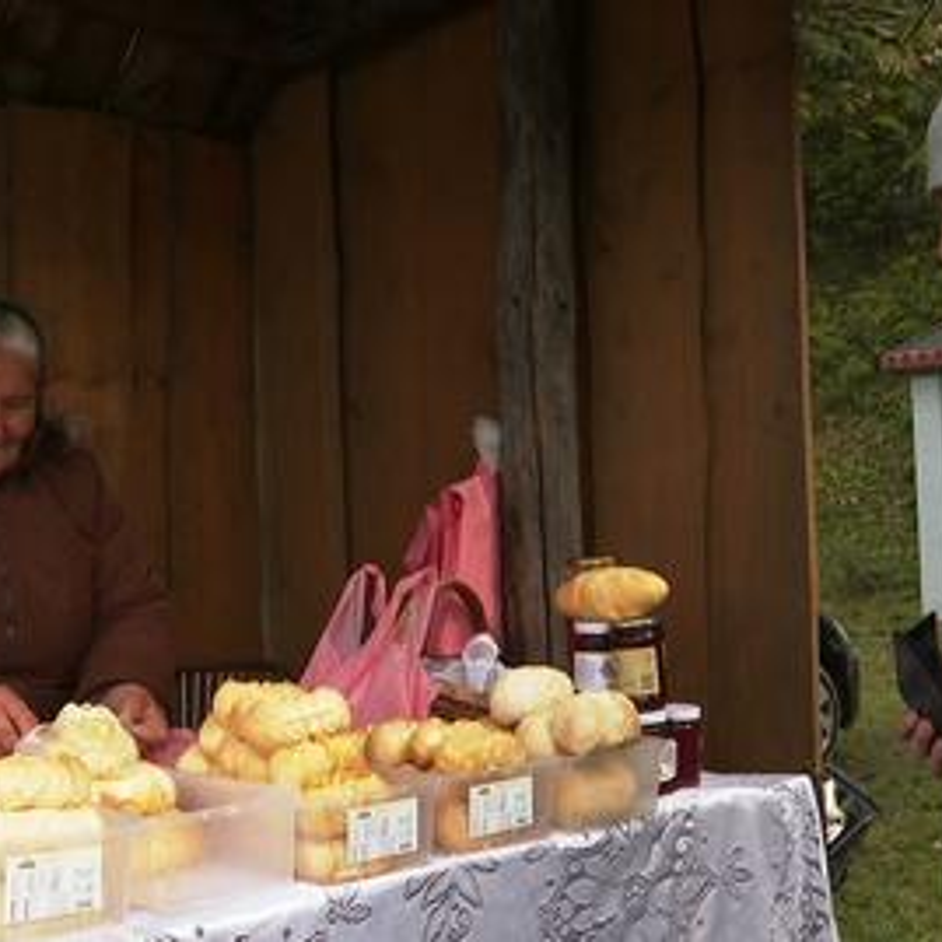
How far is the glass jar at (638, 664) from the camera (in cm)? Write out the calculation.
Endpoints: (640, 619), (643, 711)
Physical span ≈ 14.2 cm
Apparent span = √((643 − 640)² + (711 − 619)²) = 92 px
Focal length ≈ 1540 px
Depth = focal length × physical span / apparent span = 1540 × 14.2 / 92 = 237.7 cm
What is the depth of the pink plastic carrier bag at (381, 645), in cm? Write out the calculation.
Endpoints: (371, 563), (371, 725)
Physical span ≈ 27.6 cm
Apparent span = 725 − 563 = 162 px
Depth = focal length × physical span / apparent span = 1540 × 27.6 / 162 = 262.4 cm
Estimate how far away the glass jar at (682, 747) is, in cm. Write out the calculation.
Endpoints: (684, 703), (681, 788)
Physical span ≈ 13.3 cm
Apparent span = √((684 − 681)² + (788 − 703)²) = 85 px
Depth = focal length × physical span / apparent span = 1540 × 13.3 / 85 = 241.0 cm
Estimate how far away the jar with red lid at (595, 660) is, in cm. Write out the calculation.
Endpoints: (590, 621), (593, 690)
Physical span ≈ 10.6 cm
Apparent span = √((593 − 590)² + (690 − 621)²) = 69 px
Depth = focal length × physical span / apparent span = 1540 × 10.6 / 69 = 236.6 cm
